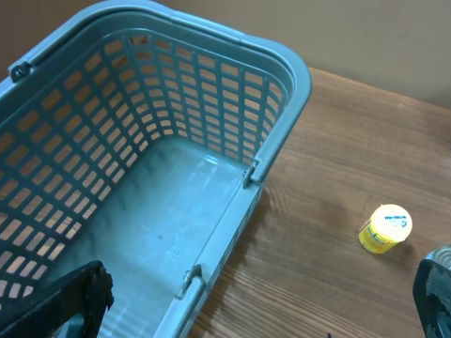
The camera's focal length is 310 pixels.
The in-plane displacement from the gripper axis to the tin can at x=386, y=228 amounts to 0.18 m right and 0.20 m down.
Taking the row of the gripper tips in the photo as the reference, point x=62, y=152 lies above it.
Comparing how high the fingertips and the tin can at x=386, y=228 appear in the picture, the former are lower.
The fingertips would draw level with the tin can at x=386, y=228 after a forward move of 0.29 m.
